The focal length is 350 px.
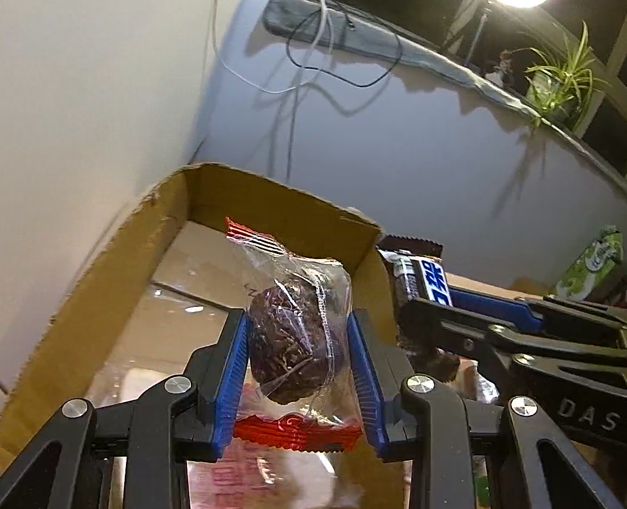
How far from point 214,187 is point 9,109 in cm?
17.9

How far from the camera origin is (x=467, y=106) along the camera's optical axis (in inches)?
24.60

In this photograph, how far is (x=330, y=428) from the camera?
0.105m

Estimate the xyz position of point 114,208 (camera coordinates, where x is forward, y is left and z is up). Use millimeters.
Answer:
(290, 187, 41)

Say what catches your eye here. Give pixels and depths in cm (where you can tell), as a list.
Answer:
- pink-printed packet (249, 488): 12.7 cm
- clear-wrapped dark cake (292, 340)

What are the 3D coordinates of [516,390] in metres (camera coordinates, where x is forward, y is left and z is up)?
(0.087, -0.061, -0.042)

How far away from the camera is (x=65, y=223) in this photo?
199mm

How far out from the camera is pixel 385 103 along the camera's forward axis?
629mm

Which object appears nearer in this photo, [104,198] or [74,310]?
[74,310]

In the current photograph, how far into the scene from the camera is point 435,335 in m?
0.139

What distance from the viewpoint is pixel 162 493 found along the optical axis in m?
0.047

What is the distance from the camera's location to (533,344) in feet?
0.325

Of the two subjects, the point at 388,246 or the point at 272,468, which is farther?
the point at 388,246

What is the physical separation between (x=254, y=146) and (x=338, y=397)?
2.143 feet

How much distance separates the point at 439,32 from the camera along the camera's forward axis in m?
1.144

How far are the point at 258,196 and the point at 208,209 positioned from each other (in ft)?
0.152

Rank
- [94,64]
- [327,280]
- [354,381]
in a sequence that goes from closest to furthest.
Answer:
[354,381], [327,280], [94,64]

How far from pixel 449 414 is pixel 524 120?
0.789 metres
